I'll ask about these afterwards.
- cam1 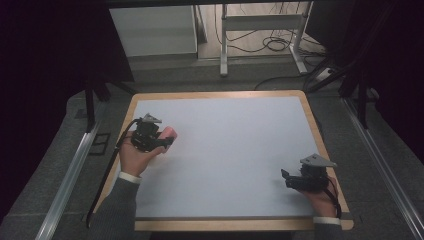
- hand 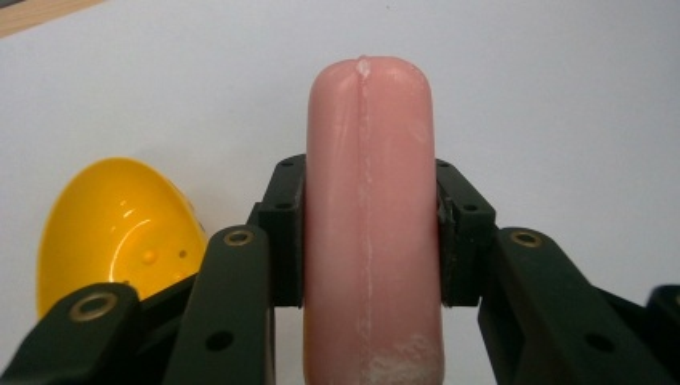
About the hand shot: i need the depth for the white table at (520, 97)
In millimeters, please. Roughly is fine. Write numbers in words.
two hundred sixty-eight millimetres
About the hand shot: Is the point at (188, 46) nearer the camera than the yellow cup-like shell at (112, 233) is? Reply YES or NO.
NO
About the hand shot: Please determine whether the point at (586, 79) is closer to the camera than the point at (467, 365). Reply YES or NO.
NO
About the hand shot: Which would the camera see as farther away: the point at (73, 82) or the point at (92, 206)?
the point at (73, 82)
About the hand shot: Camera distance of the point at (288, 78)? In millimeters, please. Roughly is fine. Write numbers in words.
two hundred sixty-six millimetres
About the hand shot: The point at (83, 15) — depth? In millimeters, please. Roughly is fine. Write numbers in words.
two hundred seventy-three millimetres
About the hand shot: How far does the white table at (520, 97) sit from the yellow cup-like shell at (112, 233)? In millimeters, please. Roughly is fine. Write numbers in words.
two hundred eighty-nine millimetres
